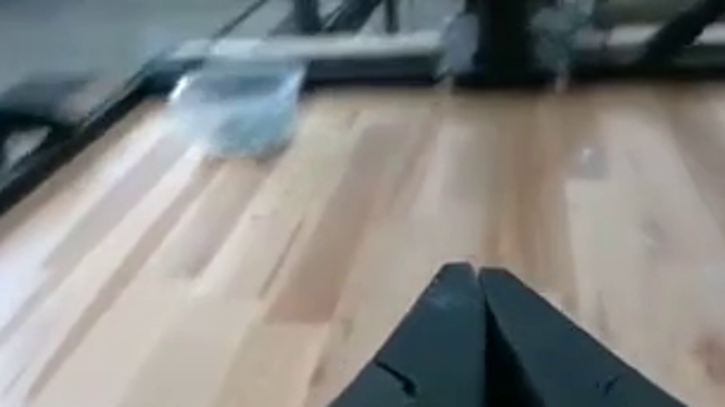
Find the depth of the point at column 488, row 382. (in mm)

82 millimeters

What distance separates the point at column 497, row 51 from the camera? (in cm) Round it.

71 centimeters

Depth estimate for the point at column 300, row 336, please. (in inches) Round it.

16 inches

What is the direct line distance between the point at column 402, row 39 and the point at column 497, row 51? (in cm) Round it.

15 centimeters

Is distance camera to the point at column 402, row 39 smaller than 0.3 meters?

No

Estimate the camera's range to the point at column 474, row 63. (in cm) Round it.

72 centimeters

